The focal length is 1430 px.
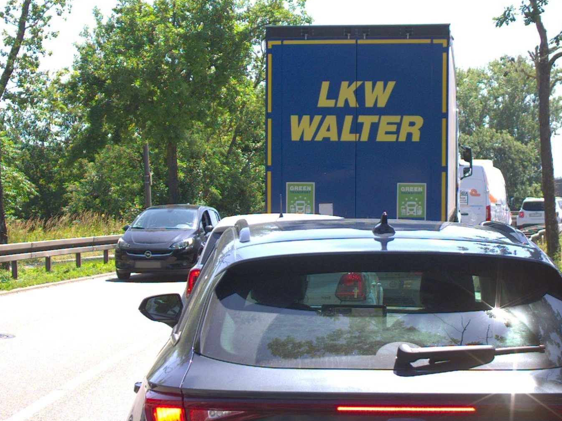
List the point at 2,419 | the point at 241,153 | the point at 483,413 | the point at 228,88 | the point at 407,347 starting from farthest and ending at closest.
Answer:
the point at 241,153
the point at 228,88
the point at 2,419
the point at 407,347
the point at 483,413

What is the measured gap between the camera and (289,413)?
388cm

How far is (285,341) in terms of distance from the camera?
4.09 meters

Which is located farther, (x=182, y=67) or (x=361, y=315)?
(x=182, y=67)

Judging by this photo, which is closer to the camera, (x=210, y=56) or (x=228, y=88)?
(x=210, y=56)

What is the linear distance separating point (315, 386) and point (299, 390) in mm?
48

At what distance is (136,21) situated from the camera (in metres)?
40.1

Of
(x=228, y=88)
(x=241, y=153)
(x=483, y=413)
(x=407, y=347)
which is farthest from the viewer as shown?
(x=241, y=153)

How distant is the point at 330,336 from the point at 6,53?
23.9 meters

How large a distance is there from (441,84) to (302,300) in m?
15.7

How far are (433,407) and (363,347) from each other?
29 cm

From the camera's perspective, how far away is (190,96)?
39662 millimetres

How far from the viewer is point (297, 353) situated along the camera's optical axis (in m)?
4.07

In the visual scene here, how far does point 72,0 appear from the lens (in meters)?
28.7

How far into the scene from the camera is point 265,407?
156 inches

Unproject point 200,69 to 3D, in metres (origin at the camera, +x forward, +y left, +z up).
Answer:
(39.83, 2.23, 3.89)

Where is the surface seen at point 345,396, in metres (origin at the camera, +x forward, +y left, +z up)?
(3.91, -0.18, -0.50)

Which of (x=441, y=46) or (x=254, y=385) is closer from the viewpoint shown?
(x=254, y=385)

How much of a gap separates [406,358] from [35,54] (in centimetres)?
2487

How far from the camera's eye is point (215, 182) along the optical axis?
53.6 meters

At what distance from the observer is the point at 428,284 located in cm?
430

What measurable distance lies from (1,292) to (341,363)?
19551 mm

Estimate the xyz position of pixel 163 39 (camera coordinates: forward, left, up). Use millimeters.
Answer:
(40099, 3285, 4759)
